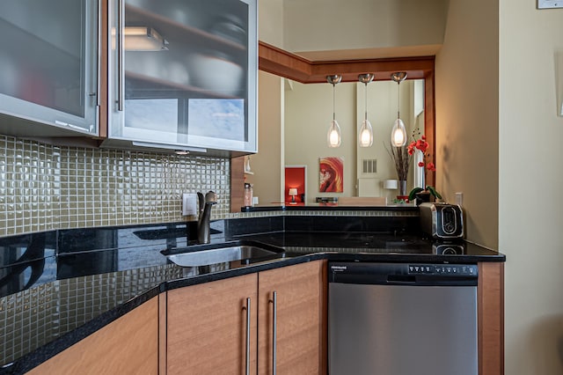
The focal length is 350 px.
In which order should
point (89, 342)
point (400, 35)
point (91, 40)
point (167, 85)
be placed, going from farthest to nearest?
1. point (400, 35)
2. point (167, 85)
3. point (91, 40)
4. point (89, 342)

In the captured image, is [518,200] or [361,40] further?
[361,40]

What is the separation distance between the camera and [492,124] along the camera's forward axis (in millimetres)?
1498

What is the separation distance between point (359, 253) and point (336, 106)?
21.9ft

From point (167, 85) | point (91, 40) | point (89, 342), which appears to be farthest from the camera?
point (167, 85)

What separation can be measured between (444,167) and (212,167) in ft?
4.56

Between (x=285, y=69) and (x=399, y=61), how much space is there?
30.1 inches

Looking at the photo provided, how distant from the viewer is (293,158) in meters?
8.05

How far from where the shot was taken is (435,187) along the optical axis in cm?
233

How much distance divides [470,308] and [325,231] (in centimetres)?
94

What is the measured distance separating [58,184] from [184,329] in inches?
32.4

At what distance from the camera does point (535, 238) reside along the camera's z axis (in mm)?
1446

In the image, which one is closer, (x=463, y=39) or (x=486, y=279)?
(x=486, y=279)

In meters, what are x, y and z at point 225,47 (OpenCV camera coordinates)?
(-0.25, -0.63, 1.58)

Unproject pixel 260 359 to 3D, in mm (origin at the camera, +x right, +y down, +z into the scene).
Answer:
(-77, 641, 1300)

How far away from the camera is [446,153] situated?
6.90ft

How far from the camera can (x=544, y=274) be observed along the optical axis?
4.75 ft

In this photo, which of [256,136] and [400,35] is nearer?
[256,136]

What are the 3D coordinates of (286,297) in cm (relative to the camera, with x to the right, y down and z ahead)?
(2, 43, 138)

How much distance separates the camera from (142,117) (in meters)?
1.31

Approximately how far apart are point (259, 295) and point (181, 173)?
81cm

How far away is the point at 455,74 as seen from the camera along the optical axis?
1915 mm

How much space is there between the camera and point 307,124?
798 cm
